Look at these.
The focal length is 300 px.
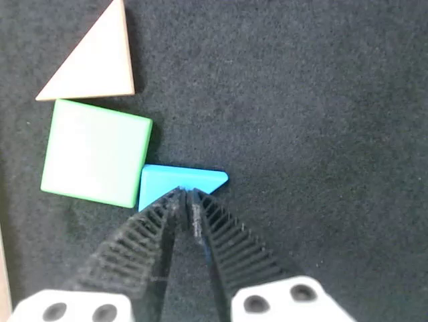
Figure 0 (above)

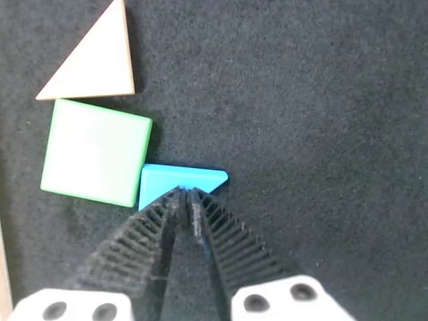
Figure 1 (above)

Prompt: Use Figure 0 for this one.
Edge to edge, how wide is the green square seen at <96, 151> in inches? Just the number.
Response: 1.4

